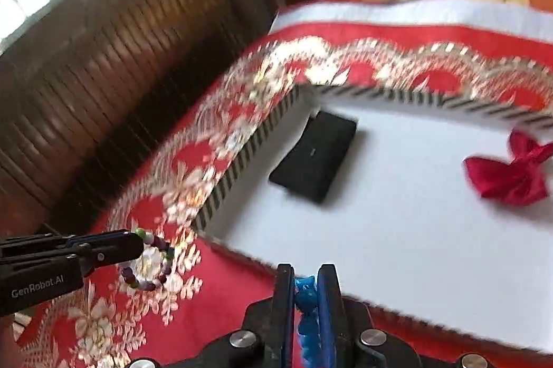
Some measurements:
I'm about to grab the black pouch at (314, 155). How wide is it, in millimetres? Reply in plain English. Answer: The real width of the black pouch at (314, 155) is roughly 51 mm.
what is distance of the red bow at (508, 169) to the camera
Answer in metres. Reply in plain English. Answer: From the viewpoint of this photo, the red bow at (508, 169) is 0.244 m away.
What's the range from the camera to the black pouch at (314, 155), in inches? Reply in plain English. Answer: From where the picture was taken, the black pouch at (314, 155) is about 12.5 in away.
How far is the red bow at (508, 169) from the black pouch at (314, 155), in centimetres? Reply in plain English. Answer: The vector from the red bow at (508, 169) to the black pouch at (314, 155) has a length of 18.6 cm.
